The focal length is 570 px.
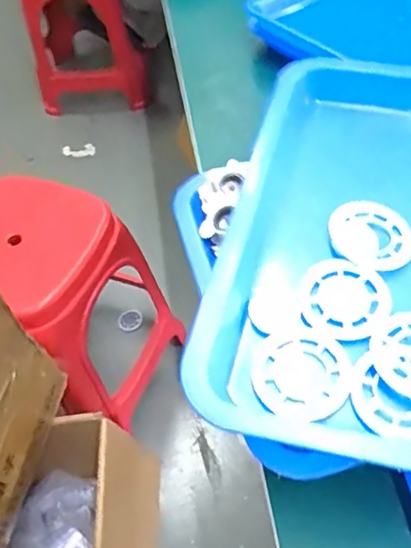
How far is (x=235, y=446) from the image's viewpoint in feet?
3.772

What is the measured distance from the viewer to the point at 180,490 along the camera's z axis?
113.1cm

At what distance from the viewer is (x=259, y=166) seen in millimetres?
414

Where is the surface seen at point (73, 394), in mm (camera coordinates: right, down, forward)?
(-211, 193, 946)

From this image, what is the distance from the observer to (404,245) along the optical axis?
0.383m

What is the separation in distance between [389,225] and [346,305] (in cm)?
7.5

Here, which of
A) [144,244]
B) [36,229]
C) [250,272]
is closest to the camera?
[250,272]

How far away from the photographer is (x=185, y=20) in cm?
93.8

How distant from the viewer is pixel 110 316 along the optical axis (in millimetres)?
1356

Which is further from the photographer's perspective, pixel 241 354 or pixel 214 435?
pixel 214 435

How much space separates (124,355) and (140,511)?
54.0 centimetres

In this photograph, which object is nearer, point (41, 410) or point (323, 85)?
point (323, 85)

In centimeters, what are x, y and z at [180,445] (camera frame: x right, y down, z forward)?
(-4.8, 34.6, 117.3)

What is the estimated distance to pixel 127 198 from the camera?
1.814 meters

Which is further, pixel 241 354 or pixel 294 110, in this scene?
pixel 294 110

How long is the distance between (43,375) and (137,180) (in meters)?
1.120

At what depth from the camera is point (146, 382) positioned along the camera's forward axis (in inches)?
45.99

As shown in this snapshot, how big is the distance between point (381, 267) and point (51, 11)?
5.172 feet

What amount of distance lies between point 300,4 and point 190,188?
43.9cm

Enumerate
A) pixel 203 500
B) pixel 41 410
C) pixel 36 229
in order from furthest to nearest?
pixel 203 500 → pixel 36 229 → pixel 41 410

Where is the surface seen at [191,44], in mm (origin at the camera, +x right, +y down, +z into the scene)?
(-23, -390, 953)

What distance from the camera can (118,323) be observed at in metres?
1.362

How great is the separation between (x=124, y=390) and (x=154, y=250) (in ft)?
2.440
